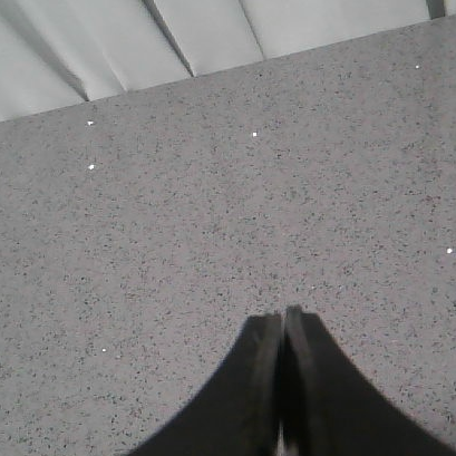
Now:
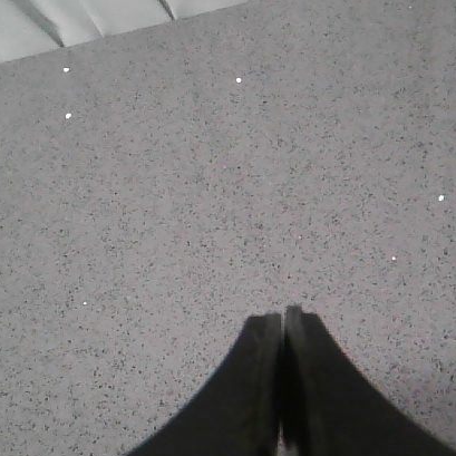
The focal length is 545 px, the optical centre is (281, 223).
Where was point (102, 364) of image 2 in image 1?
[119, 411]
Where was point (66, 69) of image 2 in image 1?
[90, 122]
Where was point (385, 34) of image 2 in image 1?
[393, 92]
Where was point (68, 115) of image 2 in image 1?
[91, 166]
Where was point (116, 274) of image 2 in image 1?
[135, 322]
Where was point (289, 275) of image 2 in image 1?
hidden
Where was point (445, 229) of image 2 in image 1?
[454, 281]
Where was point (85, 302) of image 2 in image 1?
[104, 349]
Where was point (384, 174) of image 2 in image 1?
[394, 227]
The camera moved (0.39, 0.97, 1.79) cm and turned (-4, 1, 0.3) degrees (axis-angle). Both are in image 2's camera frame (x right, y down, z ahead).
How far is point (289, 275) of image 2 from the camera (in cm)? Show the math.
Same point in image 1: hidden, so can't triangulate
Depth ≈ 41.8 cm
